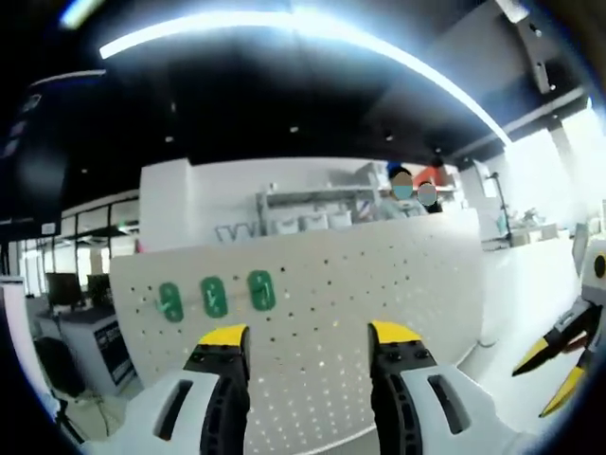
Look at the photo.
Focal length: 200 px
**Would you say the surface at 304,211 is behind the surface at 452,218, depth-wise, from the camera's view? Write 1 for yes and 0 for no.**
1

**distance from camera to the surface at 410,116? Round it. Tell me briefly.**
2.4 m from the camera.

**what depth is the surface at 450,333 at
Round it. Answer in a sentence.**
It's roughly 0.3 m from the lens.

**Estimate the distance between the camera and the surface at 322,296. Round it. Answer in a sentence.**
The camera is 0.2 m from the surface at 322,296.

